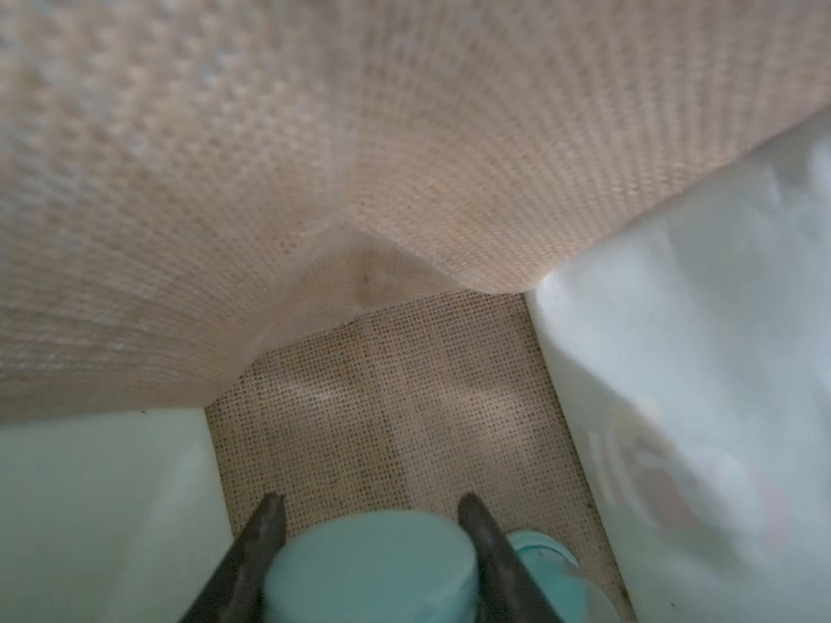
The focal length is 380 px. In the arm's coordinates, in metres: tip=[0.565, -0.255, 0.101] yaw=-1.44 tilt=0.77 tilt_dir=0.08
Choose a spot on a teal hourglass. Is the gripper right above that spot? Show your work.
Teal hourglass: at (369, 569)
Going straight down, the gripper lands at: (379, 511)
Gap right in the picture: about -0.003 m
Gap up in the picture: about -0.005 m
Picture right, in the arm's axes = (cos(yaw), sin(yaw)) = (cos(-1.44), sin(-1.44)) = (0.130, -0.991)
Picture up, in the arm's axes = (-sin(yaw), cos(yaw)) = (0.991, 0.130)
Move = gap right * picture right + gap up * picture up = -0.003 * (0.130, -0.991) + (-0.005) * (0.991, 0.130) = (-0.005, 0.002) m
Goal = tip + move = (0.565, -0.255) + (-0.005, 0.002) = (0.560, -0.253) m
Length of the move = sqrt((-0.005)^2 + 0.002^2) = 0.005 m
Lined up (within 0.02 m)? 0.005 < 0.02, so yes
